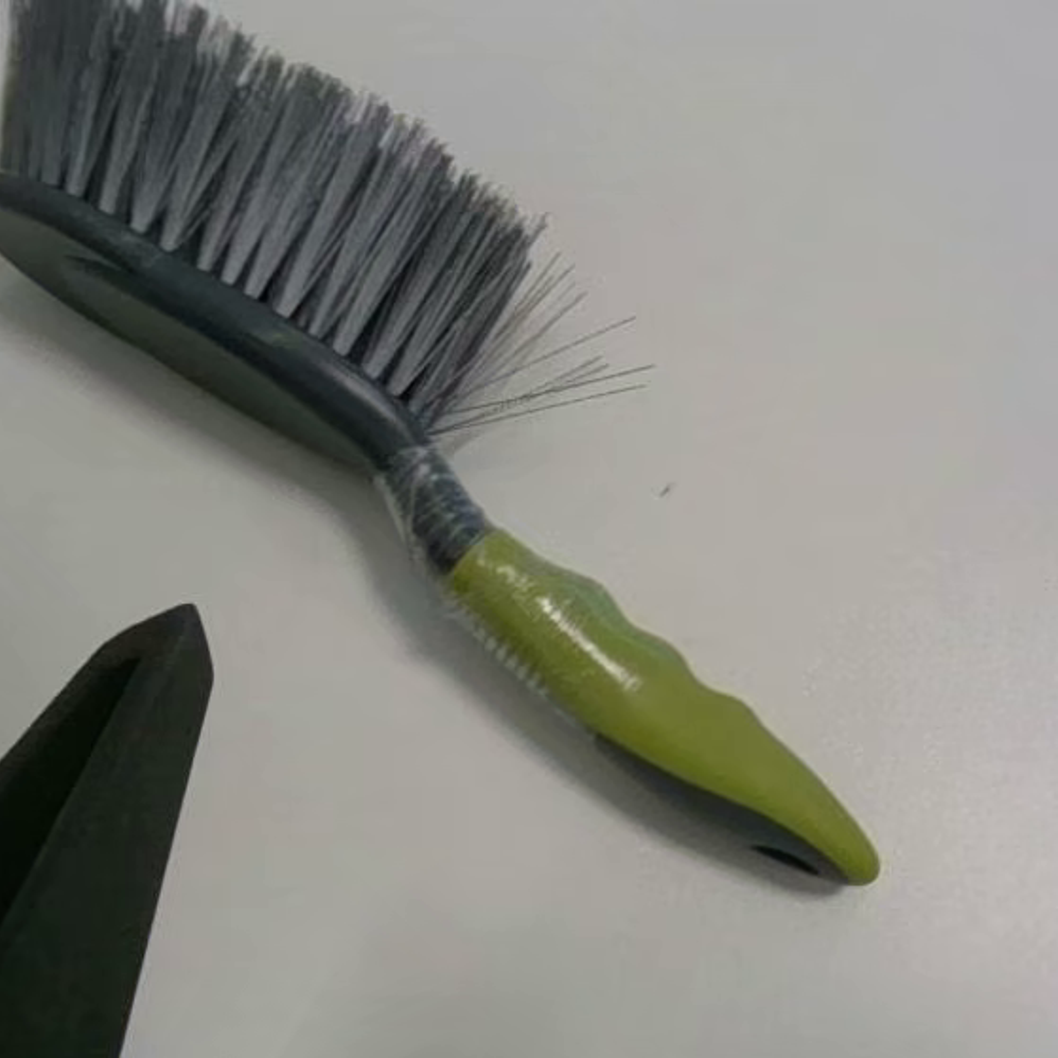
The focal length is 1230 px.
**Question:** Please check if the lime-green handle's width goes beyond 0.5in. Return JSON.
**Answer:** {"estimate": true}

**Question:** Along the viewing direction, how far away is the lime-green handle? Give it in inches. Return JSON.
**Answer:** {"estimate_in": 10.6}

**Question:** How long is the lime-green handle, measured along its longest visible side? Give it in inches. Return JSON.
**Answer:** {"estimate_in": 4.6}

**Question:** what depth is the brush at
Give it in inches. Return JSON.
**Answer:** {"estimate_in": 11.4}

